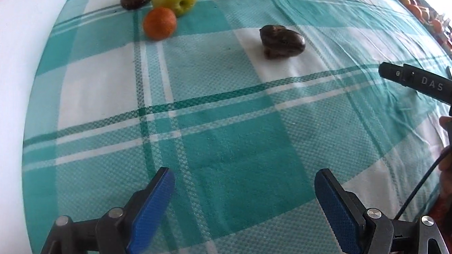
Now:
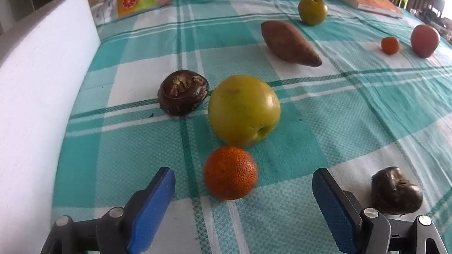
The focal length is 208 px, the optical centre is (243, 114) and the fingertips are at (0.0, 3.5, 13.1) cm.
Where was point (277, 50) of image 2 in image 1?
out of view
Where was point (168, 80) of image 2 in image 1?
out of view
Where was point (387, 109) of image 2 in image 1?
[293, 10]
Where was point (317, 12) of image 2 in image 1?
out of view
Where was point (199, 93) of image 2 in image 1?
out of view
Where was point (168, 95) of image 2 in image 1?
out of view
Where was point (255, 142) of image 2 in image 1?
[179, 12]
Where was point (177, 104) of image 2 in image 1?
out of view
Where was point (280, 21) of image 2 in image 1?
out of view
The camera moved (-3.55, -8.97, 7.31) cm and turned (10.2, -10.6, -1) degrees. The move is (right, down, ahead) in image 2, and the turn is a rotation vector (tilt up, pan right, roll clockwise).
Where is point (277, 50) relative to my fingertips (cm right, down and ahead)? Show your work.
Match in image 1: out of view, so can't triangulate
Estimated depth ≈ 21.7 cm
Right of the camera ≈ 3.7 cm
Down from the camera ≈ -6.9 cm
Offset = (right, down, depth) − fingertips = (3.7, -6.9, 21.7) − (0.0, 3.5, 13.1) = (3.7, -10.4, 8.6) cm
Is that point where the fingertips would close? no
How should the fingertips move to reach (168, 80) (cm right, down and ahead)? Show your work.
Match in image 1: out of view, so can't triangulate
Estimated depth ≈ 16.5 cm
Right of the camera ≈ -6.2 cm
Down from the camera ≈ -2.9 cm
Offset = (right, down, depth) − fingertips = (-6.2, -2.9, 16.5) − (0.0, 3.5, 13.1) = (-6.2, -6.4, 3.4) cm
Is that point where the fingertips would close? no
